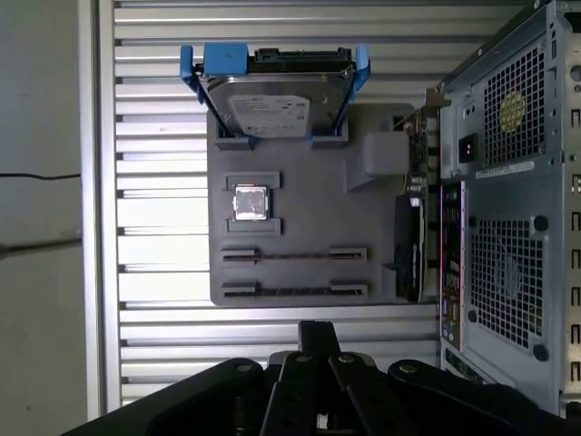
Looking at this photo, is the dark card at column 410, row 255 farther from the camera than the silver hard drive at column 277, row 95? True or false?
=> true
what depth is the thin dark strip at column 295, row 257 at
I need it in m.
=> I'd estimate 0.37m.
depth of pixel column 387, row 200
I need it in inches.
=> Depth: 15in.
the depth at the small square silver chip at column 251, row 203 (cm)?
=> 36cm or so.
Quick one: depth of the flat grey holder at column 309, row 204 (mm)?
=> 369mm.
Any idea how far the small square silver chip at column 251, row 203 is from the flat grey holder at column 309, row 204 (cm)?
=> They're about 6cm apart.
